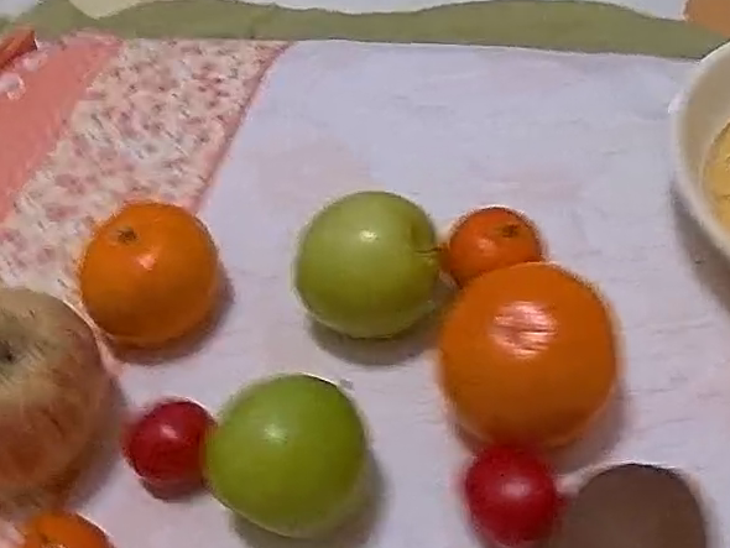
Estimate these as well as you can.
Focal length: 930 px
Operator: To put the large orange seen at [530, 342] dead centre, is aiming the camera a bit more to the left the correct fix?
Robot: no
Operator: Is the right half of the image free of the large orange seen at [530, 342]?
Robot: no
